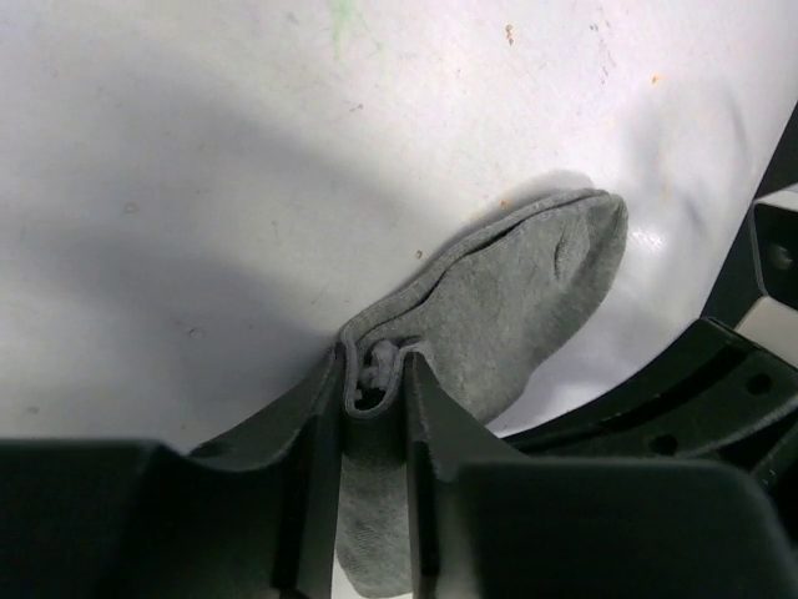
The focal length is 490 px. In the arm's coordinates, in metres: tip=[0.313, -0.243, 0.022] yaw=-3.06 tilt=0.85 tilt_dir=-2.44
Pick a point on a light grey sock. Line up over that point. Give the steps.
Light grey sock: pixel (508, 293)
Where the gripper would land: (373, 358)
Offset right in the picture ~ 0.067 m
Offset up in the picture ~ 0.003 m
Picture right, in the arm's axes = (cos(yaw), sin(yaw)) = (cos(-3.06), sin(-3.06)) = (-0.997, -0.082)
Picture up, in the arm's axes = (-sin(yaw), cos(yaw)) = (0.082, -0.997)
Move = offset right * picture right + offset up * picture up = 0.067 * (-0.997, -0.082) + 0.003 * (0.082, -0.997) = (-0.067, -0.008) m
New position = tip + move = (0.313, -0.243) + (-0.067, -0.008) = (0.246, -0.251) m
Length of the move = sqrt((-0.067)**2 + (-0.008)**2) = 0.067 m
Already lined up (within 0.02 m)? 0.067 >= 0.02, so no
